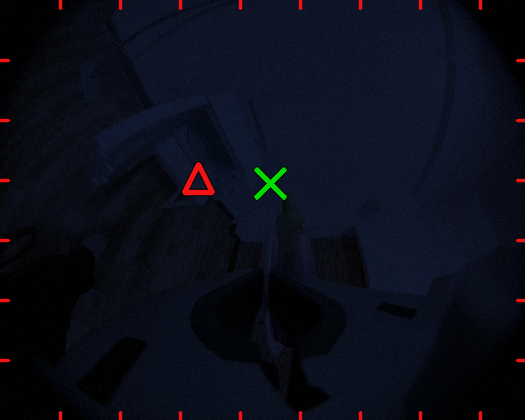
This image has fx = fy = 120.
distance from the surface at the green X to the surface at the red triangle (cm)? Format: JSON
{"result_cm": 57}
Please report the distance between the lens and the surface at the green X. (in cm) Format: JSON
{"result_cm": 100}
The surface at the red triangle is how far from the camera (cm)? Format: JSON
{"result_cm": 58}
